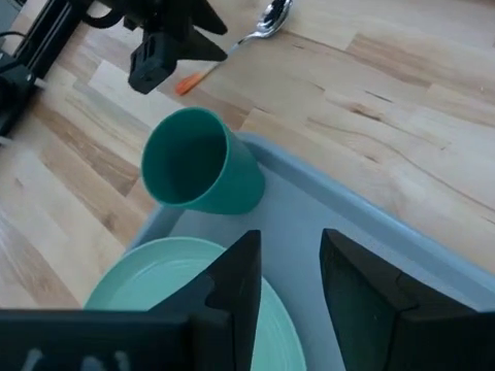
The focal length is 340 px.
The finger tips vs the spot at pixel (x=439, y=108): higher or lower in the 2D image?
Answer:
Lower
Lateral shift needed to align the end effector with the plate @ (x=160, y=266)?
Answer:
Left: 11.6 cm
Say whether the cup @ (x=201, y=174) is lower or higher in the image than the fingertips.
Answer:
Higher
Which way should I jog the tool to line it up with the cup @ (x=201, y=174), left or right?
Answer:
Left
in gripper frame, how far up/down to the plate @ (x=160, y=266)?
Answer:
Down: 14.2 cm
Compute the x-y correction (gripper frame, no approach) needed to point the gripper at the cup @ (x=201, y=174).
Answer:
Left: 6.6 cm; down: 4.2 cm
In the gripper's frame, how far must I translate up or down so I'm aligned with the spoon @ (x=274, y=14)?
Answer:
Up: 10.8 cm
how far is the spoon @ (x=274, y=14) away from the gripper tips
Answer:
Approximately 34.5 cm
